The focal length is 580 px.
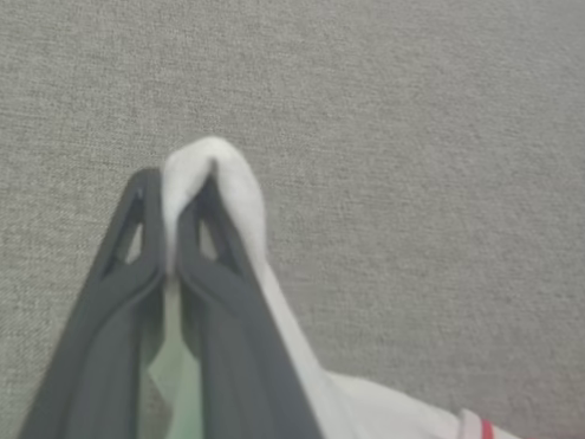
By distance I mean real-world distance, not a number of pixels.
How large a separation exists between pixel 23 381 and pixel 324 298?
88 mm

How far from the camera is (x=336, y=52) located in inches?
10.27

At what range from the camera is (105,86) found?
20.1 centimetres

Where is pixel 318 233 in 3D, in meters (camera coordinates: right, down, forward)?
(0.008, 0.004, 0.195)

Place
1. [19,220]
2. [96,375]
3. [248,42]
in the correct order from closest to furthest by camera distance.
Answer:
[96,375] < [19,220] < [248,42]

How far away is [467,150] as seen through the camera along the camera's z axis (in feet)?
0.810

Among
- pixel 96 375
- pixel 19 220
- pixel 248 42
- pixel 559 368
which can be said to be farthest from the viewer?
pixel 248 42

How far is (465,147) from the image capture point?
0.247 metres

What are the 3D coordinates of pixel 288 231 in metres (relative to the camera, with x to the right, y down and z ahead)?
(-0.002, 0.004, 0.192)

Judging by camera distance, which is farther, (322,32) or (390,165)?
(322,32)

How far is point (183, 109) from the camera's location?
0.206m

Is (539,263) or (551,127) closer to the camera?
(539,263)

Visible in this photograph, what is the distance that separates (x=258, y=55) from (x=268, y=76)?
1.4cm

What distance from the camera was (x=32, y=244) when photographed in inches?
6.22

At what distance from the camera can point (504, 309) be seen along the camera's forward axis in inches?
8.06

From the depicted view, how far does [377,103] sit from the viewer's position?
246 mm

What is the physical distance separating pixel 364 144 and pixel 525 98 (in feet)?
0.341

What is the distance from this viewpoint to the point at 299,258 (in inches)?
7.37

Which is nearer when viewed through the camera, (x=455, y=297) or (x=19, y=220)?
(x=19, y=220)

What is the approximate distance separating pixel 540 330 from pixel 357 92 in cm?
11.0

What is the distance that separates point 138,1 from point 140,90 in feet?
0.194

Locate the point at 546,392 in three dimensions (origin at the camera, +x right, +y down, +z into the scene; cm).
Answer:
(7.5, 5.1, 19.3)

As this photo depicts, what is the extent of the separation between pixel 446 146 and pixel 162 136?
0.117 m
